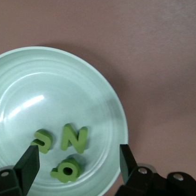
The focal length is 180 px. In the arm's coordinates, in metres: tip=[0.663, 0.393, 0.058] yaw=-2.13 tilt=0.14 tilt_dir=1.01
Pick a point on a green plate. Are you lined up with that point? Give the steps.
Green plate: at (11, 84)
Going straight down, the gripper lands at: (88, 129)
Gap right in the image ≈ -0.095 m
Gap up in the image ≈ 0.054 m
Image right, in the arm's axes = (cos(yaw), sin(yaw)) = (cos(-2.13), sin(-2.13)) = (-0.531, -0.848)
Image up, in the arm's axes = (-sin(yaw), cos(yaw)) = (0.848, -0.531)
Move = gap right · image right + gap up · image up = -0.095 · (-0.531, -0.848) + 0.054 · (0.848, -0.531) = (0.096, 0.052) m
New position = tip + move = (0.663, 0.393) + (0.096, 0.052) = (0.759, 0.445) m
Length of the move = √(0.096² + 0.052²) = 0.109 m
Lined up (within 0.02 m)? 0.109 ≥ 0.02, so no
